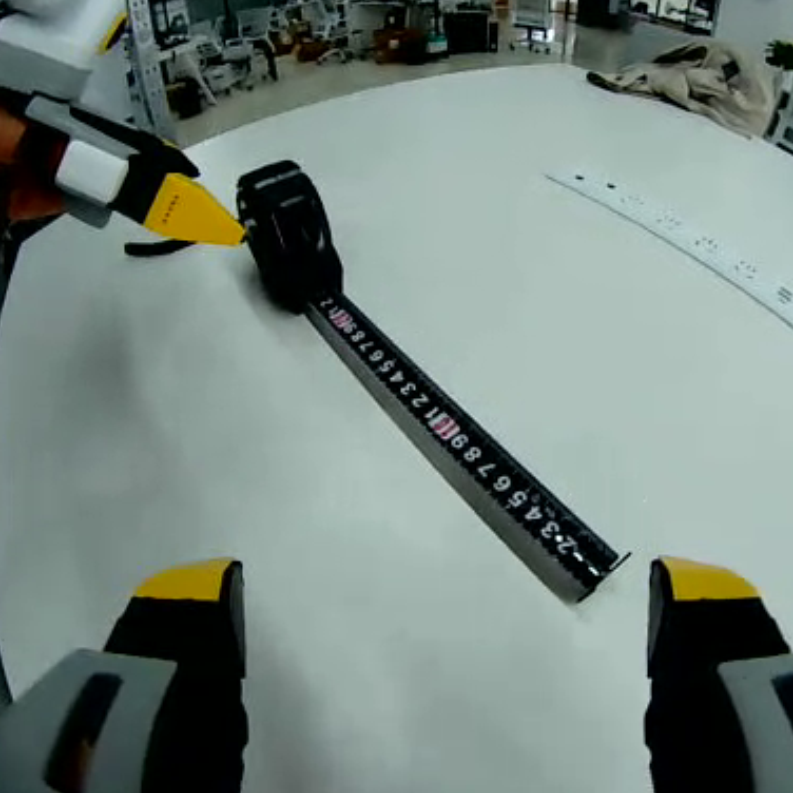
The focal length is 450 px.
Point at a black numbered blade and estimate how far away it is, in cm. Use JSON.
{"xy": [570, 557], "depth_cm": 16.6}
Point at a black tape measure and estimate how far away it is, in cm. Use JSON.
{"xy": [283, 216], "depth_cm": 24.3}
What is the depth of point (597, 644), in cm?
15.2
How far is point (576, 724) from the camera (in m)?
0.129
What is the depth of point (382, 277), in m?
0.308
